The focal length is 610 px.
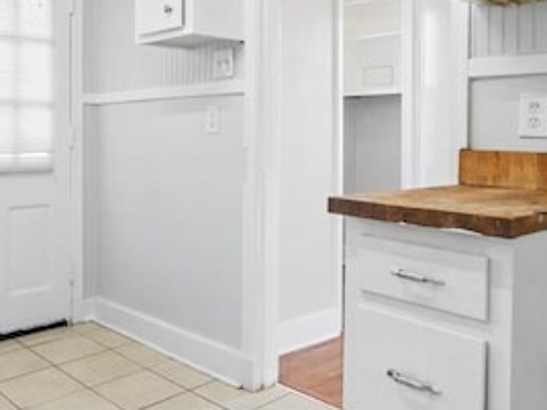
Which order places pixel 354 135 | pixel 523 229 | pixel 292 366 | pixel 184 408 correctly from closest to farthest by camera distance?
pixel 523 229 < pixel 184 408 < pixel 292 366 < pixel 354 135

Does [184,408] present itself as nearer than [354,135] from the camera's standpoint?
Yes

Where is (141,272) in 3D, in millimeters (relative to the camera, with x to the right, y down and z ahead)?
(-701, 347, 3176)

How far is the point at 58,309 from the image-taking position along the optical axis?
3340 millimetres

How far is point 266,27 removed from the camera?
256cm

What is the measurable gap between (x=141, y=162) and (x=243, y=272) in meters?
0.89

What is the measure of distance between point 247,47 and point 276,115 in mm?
314

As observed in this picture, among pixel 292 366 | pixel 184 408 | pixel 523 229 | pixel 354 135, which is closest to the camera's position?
pixel 523 229

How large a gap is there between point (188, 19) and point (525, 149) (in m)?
1.33

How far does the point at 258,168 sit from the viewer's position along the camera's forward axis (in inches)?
102

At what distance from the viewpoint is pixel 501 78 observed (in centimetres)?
186

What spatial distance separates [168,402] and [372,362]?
1275 millimetres

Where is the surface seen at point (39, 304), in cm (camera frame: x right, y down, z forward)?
(-128, 54, 326)

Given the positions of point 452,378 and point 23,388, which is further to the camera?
point 23,388

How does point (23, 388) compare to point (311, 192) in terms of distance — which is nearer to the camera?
point (23, 388)

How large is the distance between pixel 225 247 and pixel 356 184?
7.38ft

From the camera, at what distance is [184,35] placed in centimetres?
248

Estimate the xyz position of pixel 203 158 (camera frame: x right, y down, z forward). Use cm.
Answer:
(-34, -22, 280)

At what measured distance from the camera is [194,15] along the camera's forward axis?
238cm

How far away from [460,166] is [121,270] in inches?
79.4

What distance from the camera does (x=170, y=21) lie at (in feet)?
8.05

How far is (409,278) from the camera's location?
4.69 ft

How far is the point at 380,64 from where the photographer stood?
425cm
